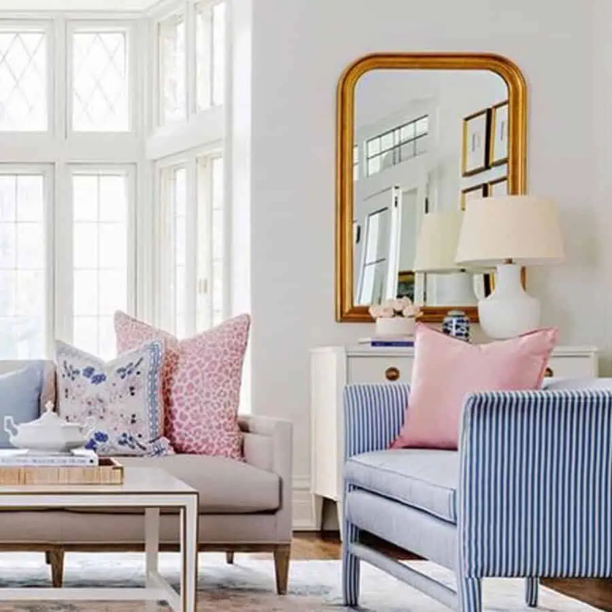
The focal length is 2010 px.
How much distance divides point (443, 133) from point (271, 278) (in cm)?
100

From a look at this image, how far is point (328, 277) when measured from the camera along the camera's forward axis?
879 cm

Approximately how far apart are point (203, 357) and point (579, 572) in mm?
2451

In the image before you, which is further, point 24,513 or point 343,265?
point 343,265

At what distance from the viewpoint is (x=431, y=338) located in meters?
6.39

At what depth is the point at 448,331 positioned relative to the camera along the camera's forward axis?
8323 mm

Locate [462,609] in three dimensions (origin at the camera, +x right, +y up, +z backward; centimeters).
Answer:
(37, -72, -475)

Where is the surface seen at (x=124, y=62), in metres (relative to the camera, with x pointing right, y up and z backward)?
(-0.93, 1.24, -10.31)

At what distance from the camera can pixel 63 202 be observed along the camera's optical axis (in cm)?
1020

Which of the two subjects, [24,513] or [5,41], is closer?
[24,513]

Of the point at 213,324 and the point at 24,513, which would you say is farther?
the point at 213,324

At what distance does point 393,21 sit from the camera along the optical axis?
8869 mm

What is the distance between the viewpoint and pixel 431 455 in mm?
5707

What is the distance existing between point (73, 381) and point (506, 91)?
2.95 meters

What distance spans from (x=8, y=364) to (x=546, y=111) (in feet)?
9.62

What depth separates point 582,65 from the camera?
29.5 ft

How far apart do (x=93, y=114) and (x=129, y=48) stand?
38cm

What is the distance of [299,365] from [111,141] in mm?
2067

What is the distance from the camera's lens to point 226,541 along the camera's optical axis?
6.31 metres

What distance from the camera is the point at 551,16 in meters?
8.99

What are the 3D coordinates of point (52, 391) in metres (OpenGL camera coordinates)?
(-0.88, -0.30, -7.01)
